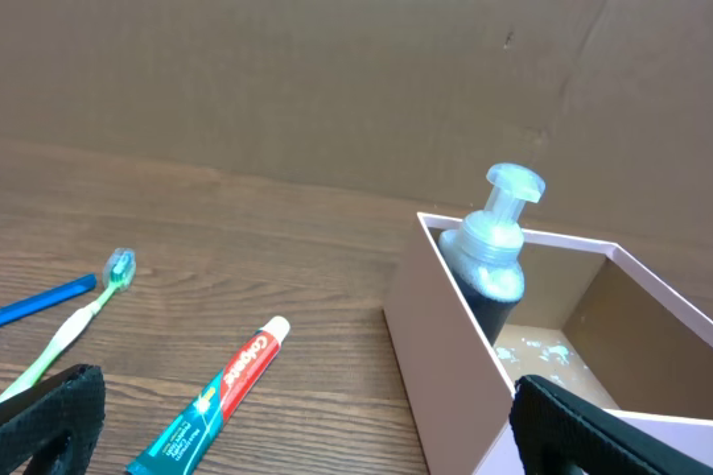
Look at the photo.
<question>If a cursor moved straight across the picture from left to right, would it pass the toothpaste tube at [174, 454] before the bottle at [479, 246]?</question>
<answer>yes</answer>
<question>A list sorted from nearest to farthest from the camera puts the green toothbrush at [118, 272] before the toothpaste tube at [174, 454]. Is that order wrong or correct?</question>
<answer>wrong</answer>
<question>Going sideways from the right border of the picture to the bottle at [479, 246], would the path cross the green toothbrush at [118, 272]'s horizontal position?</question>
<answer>no</answer>
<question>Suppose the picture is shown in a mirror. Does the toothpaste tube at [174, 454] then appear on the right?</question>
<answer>yes</answer>
